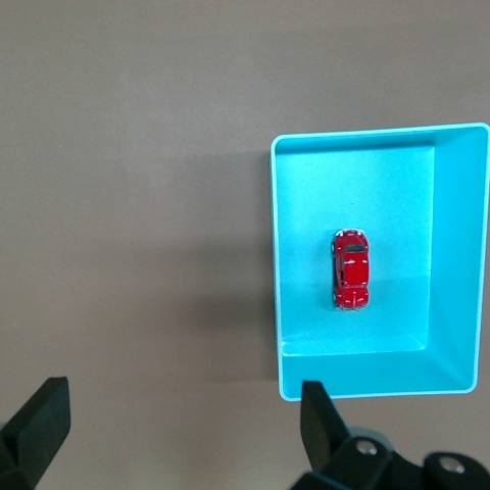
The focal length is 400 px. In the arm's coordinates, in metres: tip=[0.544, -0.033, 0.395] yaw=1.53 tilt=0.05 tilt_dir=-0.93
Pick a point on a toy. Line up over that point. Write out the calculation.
Toy: pixel (349, 247)
Where the gripper would land: (214, 248)
Offset right in the picture ≈ 0.177 m
Offset up in the picture ≈ 0.004 m
Picture right, in the arm's axes = (cos(yaw), sin(yaw)) = (cos(1.53), sin(1.53)) = (0.041, 0.999)
Picture up, in the arm's axes = (-sin(yaw), cos(yaw)) = (-0.999, 0.041)
Move = offset right * picture right + offset up * picture up = 0.177 * (0.041, 0.999) + 0.004 * (-0.999, 0.041) = (0.003, 0.177) m
New position = tip + move = (0.544, -0.033) + (0.003, 0.177) = (0.547, 0.144) m
Distance to move = sqrt(0.003^2 + 0.177^2) = 0.177 m
Already lined up (within 0.02 m)? 0.177 >= 0.02, so no
